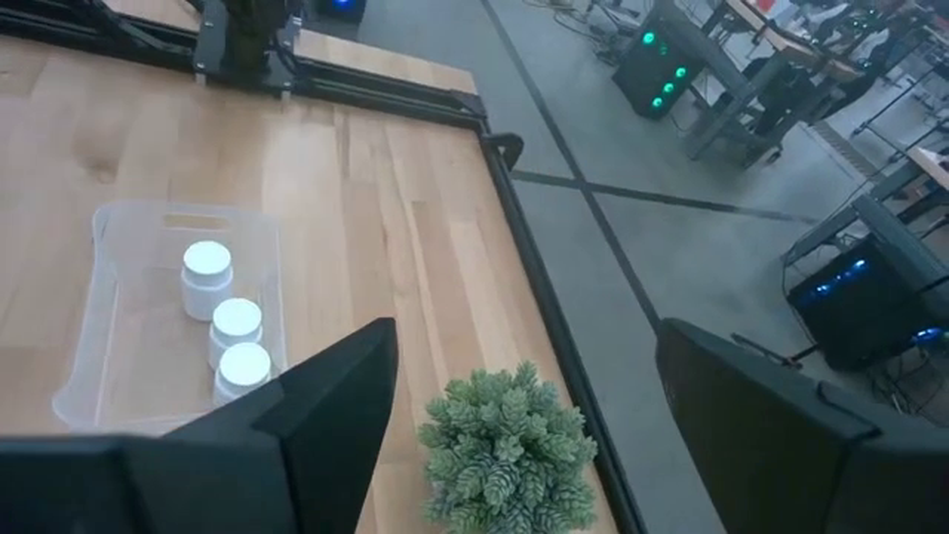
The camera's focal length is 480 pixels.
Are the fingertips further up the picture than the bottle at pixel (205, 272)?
No

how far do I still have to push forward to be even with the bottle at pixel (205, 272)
277 millimeters

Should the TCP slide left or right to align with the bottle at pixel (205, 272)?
Left

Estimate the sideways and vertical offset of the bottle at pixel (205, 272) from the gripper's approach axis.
238 millimeters left, 93 millimeters down

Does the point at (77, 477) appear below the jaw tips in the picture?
Yes

